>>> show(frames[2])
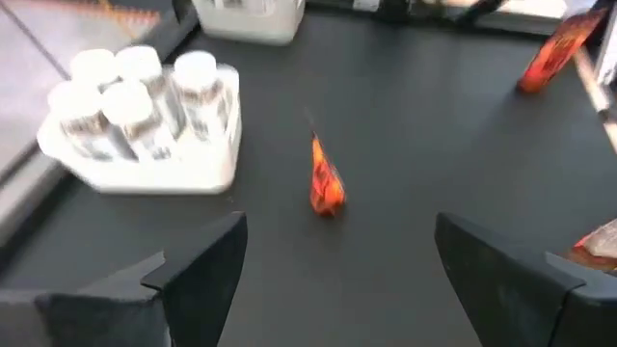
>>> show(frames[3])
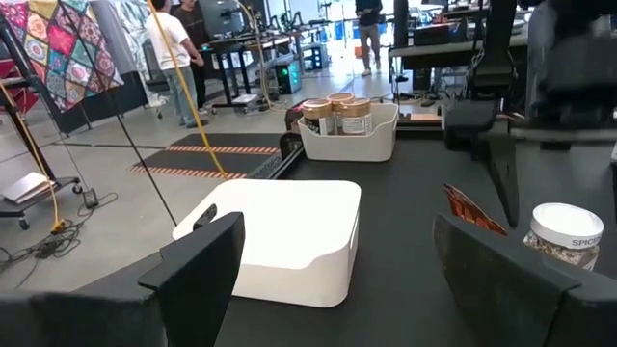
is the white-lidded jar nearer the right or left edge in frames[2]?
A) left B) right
A) left
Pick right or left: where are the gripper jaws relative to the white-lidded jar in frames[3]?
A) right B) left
B) left
